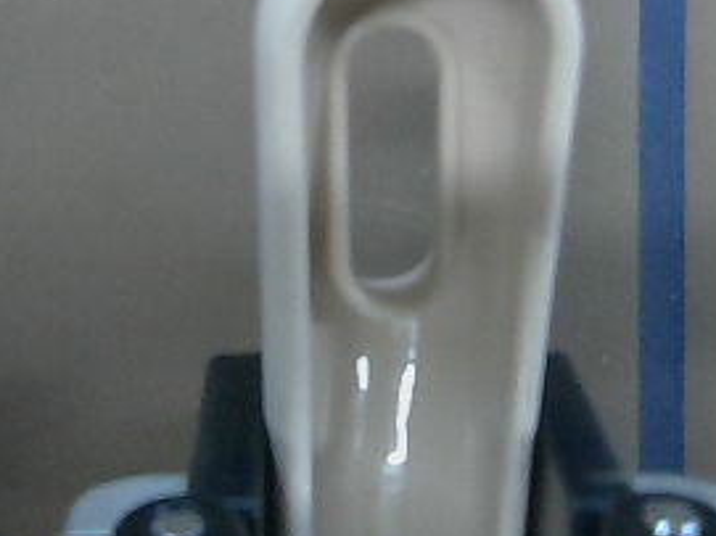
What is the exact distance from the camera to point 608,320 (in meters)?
0.24

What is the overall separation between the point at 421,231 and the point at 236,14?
5.4cm

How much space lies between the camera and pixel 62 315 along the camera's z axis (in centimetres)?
22.7

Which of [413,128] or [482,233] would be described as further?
[413,128]

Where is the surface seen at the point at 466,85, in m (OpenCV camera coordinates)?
(0.013, -0.023, 0.151)

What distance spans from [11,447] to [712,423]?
137mm

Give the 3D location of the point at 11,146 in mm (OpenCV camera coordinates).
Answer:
(-64, -22, 221)

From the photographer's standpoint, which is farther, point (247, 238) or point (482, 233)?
point (247, 238)

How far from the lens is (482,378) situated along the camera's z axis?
15.5cm

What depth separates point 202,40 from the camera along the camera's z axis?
224 millimetres

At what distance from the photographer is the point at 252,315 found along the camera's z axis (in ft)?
0.76

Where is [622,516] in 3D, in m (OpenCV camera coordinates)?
(0.023, 0.022, 0.113)

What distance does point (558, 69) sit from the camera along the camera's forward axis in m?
0.14

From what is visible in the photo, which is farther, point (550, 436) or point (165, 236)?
point (165, 236)

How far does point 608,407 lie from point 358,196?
0.07m

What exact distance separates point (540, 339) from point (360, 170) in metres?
0.09

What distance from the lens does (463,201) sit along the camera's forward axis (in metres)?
0.16

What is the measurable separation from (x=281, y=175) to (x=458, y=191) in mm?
29

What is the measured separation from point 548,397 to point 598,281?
10.1 centimetres

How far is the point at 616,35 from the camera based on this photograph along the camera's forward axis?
9.36 inches

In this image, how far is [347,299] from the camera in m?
0.16
